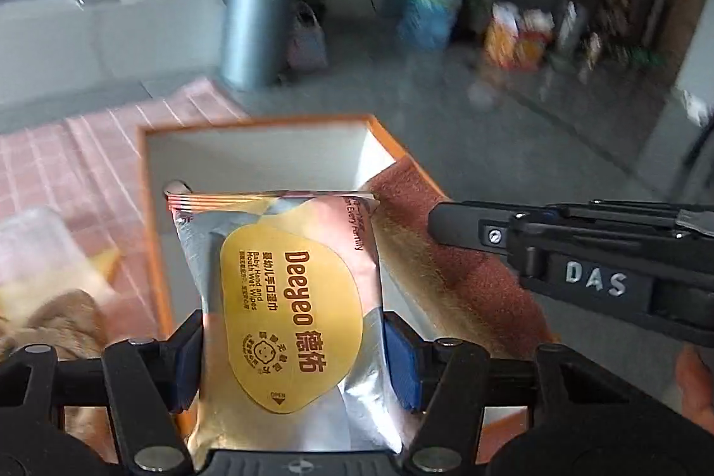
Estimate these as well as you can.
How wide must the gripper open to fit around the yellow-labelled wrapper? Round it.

4 cm

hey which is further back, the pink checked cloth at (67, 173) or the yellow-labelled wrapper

the pink checked cloth

